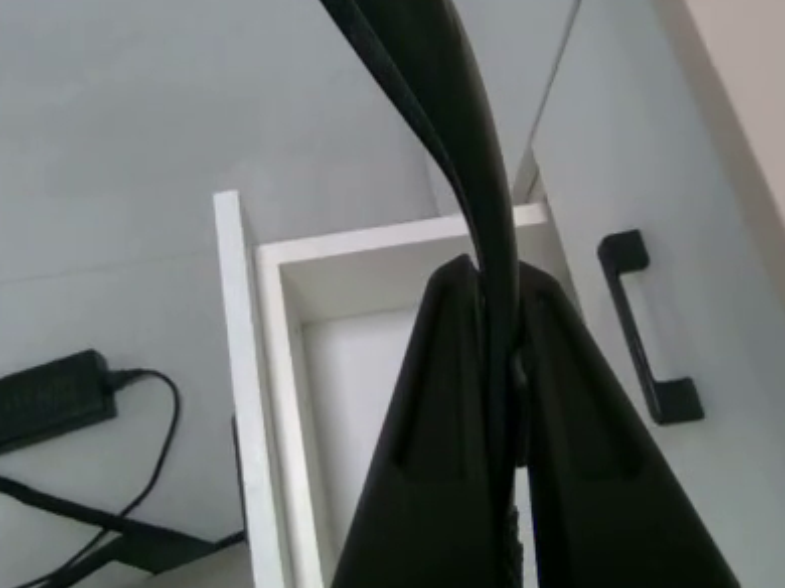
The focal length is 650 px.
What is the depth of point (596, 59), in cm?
37.3
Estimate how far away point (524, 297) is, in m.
0.11
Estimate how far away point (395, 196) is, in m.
1.01
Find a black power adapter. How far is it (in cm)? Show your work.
Position in the image: (47, 399)
Edges: (18, 374), (39, 439)
Size in pixels = sqrt((39 - 18)**2 + (439 - 374)**2) = 68 px
Actual size ~ 9.8 cm
Depth = focal length * actual size / size in pixels = 650 * 9.8 / 68 = 93.7 cm
